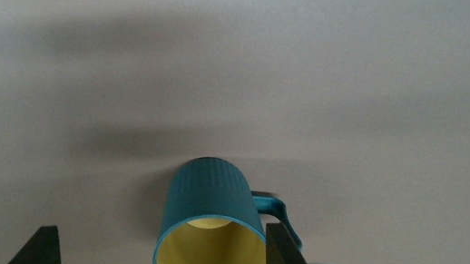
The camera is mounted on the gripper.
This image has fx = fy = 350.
<question>tool tip to the teal cup at (210, 249), in tool frame</question>
<answer>Right 32 mm / down 85 mm / forward 130 mm</answer>
<question>Forward distance along the gripper's axis, fingertips to the handle at (269, 204)?</question>
<answer>Approximately 147 mm</answer>
<question>Left of the end effector or right of it, where's the handle at (269, 204)?</question>
<answer>Right</answer>
